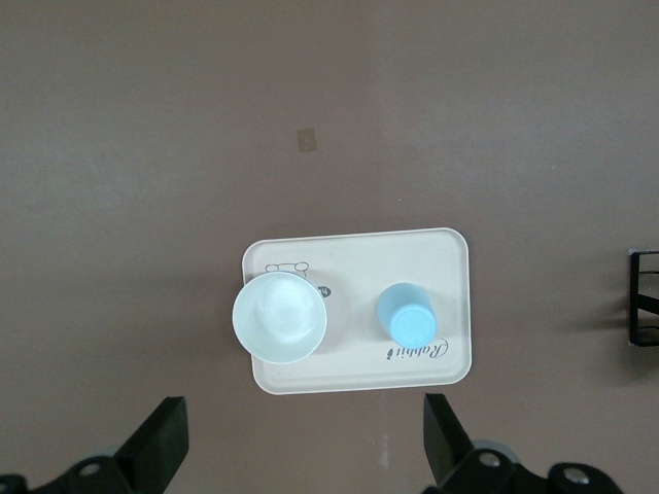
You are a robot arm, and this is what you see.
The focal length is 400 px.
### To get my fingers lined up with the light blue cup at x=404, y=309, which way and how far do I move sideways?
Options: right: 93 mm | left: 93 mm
right: 93 mm

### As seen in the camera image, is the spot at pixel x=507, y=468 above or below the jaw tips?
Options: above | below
below

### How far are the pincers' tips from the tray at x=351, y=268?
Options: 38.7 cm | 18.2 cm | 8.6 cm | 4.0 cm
38.7 cm

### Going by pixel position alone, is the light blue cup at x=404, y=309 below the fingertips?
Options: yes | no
no

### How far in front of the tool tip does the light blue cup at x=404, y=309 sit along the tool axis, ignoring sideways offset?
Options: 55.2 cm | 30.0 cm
30.0 cm

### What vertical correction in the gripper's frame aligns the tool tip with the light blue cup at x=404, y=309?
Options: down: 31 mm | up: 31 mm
down: 31 mm

